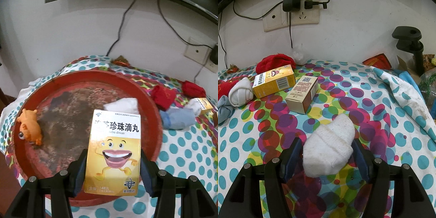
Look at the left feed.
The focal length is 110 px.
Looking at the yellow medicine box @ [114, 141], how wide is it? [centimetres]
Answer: Somewhere near 5.0 centimetres.
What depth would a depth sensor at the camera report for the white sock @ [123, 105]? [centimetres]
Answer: Estimated at 20.5 centimetres.
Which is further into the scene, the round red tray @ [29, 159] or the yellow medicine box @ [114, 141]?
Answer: The round red tray is further.
